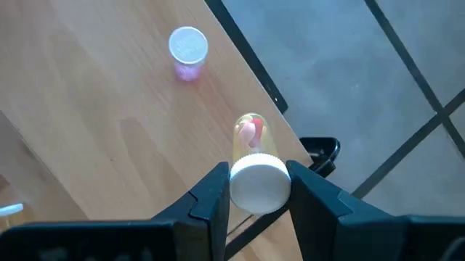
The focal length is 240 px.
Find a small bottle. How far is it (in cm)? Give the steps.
Pixel: (187, 43)
Edge pixels: (173, 57), (207, 48)
Span in the image = sqrt((207 - 173)^2 + (57 - 48)^2) = 35 px
Real span: about 2.4 cm
Distance from the camera = focal length * real span / span in the image = 240 * 2.4 / 35 = 16.5 cm
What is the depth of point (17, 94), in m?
0.19
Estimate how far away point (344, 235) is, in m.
0.06
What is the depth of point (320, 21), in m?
1.38
